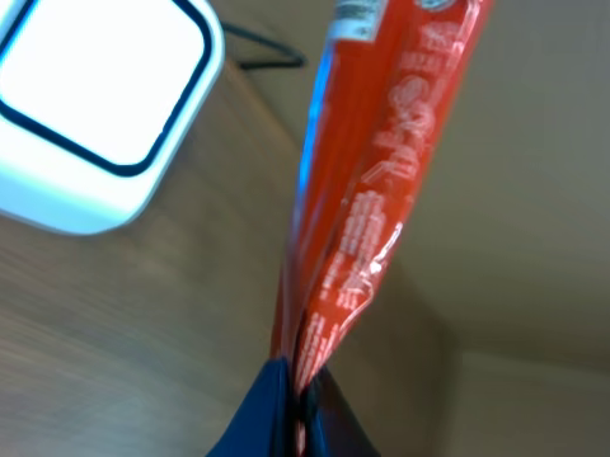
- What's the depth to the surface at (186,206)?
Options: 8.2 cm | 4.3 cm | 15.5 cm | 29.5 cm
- 29.5 cm
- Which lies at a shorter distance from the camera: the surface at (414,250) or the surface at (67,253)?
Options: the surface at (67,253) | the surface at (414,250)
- the surface at (67,253)
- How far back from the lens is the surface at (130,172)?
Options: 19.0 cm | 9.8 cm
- 19.0 cm
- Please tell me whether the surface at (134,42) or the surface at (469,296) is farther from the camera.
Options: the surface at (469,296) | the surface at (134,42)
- the surface at (469,296)
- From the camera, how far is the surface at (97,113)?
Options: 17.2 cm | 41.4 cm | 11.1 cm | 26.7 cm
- 17.2 cm
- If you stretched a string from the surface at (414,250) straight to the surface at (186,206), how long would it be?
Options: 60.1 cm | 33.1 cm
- 33.1 cm
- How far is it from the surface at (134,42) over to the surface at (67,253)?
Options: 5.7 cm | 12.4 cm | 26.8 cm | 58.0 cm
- 12.4 cm
